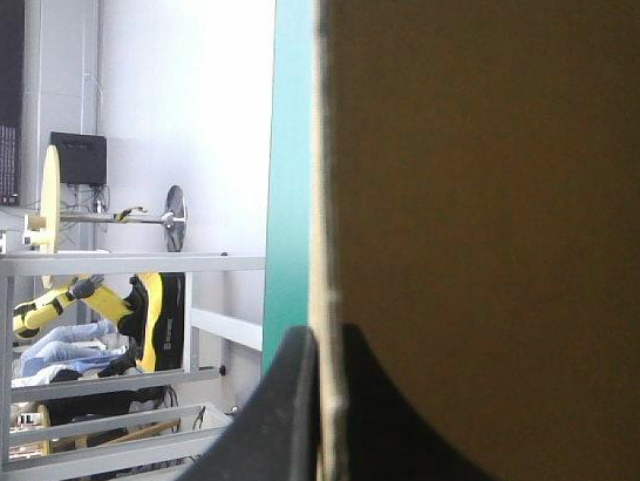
Of the board at pixel column 499, row 223 and the spot at column 22, row 58, the lower depth value goes to the board at pixel column 499, row 223.
In this image, the depth of the spot at column 12, row 214 is roughly 4.1 m.
From the viewpoint, the spot at column 62, row 66 is farther than the spot at column 443, row 454 by approximately 4.2 m.
The spot at column 83, row 47 sits 4.3 m from the camera.
